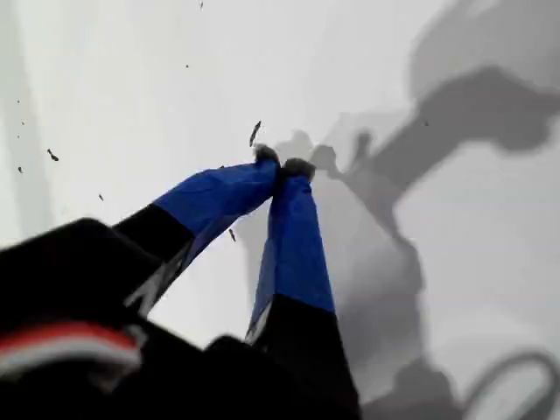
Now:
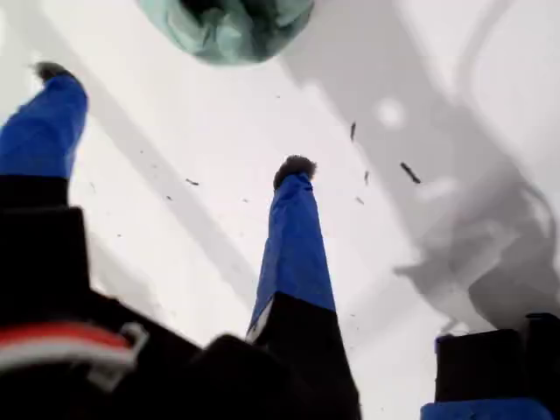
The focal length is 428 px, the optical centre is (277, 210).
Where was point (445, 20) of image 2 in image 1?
[334, 66]
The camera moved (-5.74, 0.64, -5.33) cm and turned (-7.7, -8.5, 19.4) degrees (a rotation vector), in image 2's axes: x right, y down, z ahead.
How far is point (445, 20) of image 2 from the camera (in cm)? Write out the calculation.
In image 1: (334, 66)
Lens distortion: small
With the camera's turn undone = (334, 66) rotated by (7.7, 8.5, -19.4) degrees = (338, -28)
Shift in x = 338 - 445 = -107 px
Pixels from centre = 338 - 277 = 61 px
Depth = (focal length · move right - pixels from centre · move ahead) / shift = (428 · (-5.74) - 61 · (-5.33)) / (-107) = (-2456.72 - (-325.13)) / (-107) = -2131.59 / (-107) = 19.9 cm
